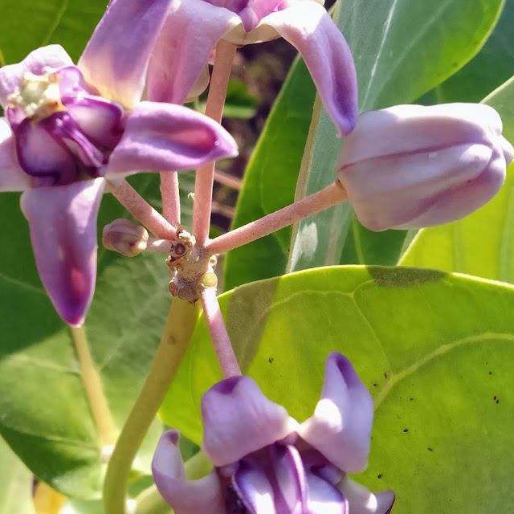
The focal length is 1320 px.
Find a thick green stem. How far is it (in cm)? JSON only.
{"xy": [146, 410], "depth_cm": 18.2}
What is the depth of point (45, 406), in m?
0.233
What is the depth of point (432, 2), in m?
0.203
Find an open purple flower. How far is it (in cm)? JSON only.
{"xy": [74, 135], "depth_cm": 14.8}
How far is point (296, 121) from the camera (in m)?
0.240
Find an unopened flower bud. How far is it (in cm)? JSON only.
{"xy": [422, 164], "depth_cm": 15.4}
